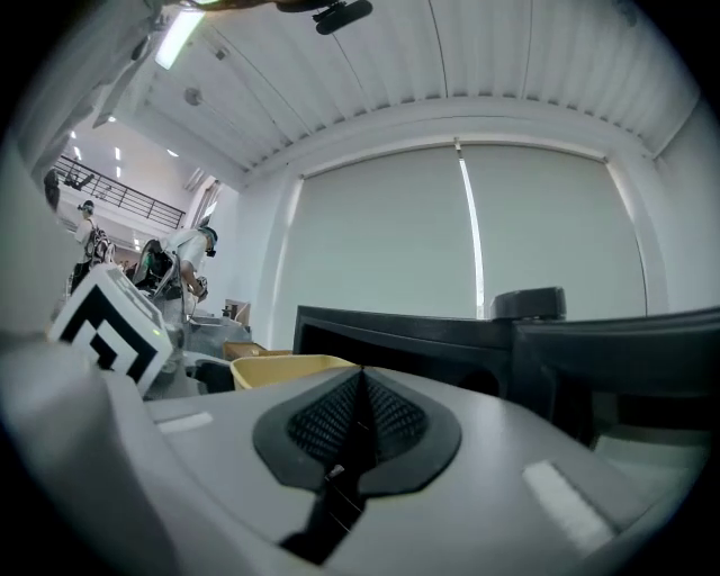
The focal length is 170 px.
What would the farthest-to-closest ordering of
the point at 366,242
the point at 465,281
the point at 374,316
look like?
the point at 366,242
the point at 465,281
the point at 374,316

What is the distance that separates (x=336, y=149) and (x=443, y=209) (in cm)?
122.5

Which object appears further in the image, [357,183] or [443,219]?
[357,183]

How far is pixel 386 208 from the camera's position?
128.3 centimetres

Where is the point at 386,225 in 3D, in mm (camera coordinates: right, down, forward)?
(187, -463, 1257)

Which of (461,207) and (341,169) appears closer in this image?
(461,207)

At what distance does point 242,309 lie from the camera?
1384 millimetres

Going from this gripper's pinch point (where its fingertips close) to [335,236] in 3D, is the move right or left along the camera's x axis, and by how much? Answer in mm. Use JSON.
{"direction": "left", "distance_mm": 218}

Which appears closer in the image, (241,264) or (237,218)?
(241,264)

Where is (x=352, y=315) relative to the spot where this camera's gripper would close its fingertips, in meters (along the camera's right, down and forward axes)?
(-0.005, -0.014, 0.115)

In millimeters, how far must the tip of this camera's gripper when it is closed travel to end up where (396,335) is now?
70

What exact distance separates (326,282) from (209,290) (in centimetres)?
195.9

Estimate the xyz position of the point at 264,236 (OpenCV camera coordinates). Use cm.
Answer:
(-97.2, -49.1, 153.6)

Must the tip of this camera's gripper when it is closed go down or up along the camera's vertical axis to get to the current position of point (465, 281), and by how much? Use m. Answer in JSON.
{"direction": "up", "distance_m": 0.079}

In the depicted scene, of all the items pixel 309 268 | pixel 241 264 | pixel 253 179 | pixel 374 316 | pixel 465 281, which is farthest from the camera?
pixel 253 179

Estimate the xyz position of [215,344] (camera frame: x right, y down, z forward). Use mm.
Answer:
(-1121, 452, 1026)

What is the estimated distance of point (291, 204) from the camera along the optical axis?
1700 millimetres

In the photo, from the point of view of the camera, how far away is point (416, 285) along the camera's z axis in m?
1.103

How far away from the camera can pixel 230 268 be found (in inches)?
68.87

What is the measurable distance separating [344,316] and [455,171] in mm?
1508

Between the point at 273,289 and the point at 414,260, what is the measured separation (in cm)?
131.9

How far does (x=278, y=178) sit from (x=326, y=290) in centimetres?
151.0

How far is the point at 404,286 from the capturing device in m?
1.133

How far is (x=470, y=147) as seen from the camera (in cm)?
108.0

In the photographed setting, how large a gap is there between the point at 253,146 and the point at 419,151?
1.958 meters

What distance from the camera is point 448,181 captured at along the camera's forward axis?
3.682ft

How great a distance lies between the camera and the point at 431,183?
3.846 ft
